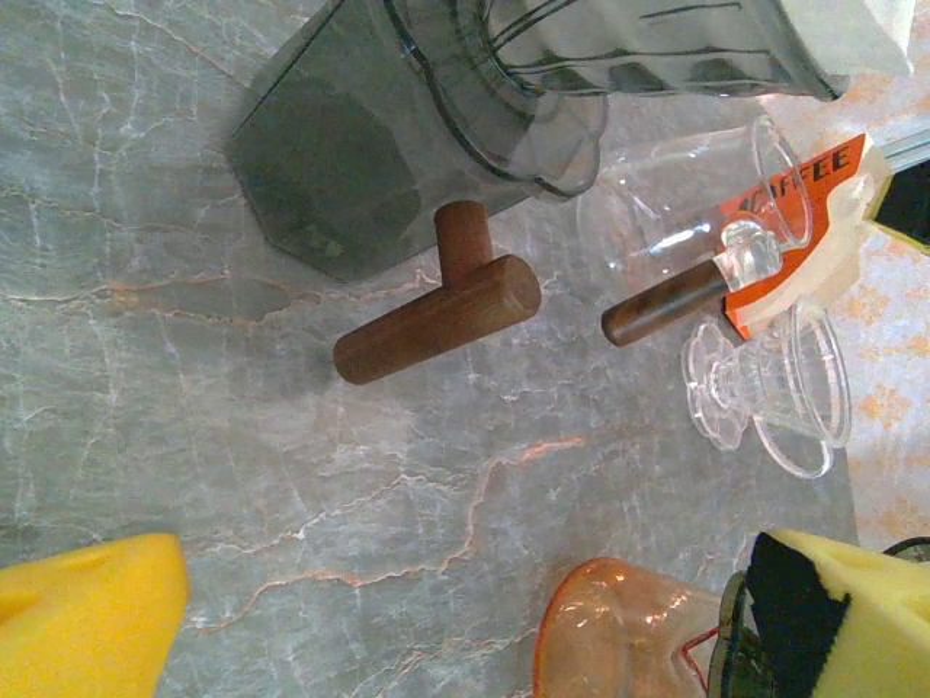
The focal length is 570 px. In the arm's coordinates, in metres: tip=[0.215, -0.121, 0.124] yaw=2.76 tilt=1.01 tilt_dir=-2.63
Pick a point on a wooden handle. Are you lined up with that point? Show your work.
Wooden handle: pixel (436, 313)
Going straight down, the gripper lands at: (199, 539)
Error right in the image: about 0.037 m
Error up in the image: about 0.064 m
Image right, in the arm's axes = (cos(yaw), sin(yaw)) = (cos(2.76), sin(2.76)) = (-0.928, 0.372)
Image up, in the arm's axes = (-sin(yaw), cos(yaw)) = (-0.372, -0.928)
Move = error right * image right + error up * image up = 0.037 * (-0.928, 0.372) + 0.064 * (-0.372, -0.928) = (-0.058, -0.046) m
Target = tip + move = (0.215, -0.121) + (-0.058, -0.046) = (0.157, -0.167) m
Length of the move = sqrt((-0.058)^2 + (-0.046)^2) = 0.074 m
Lined up (within 0.02 m)? 0.074 >= 0.02, so no
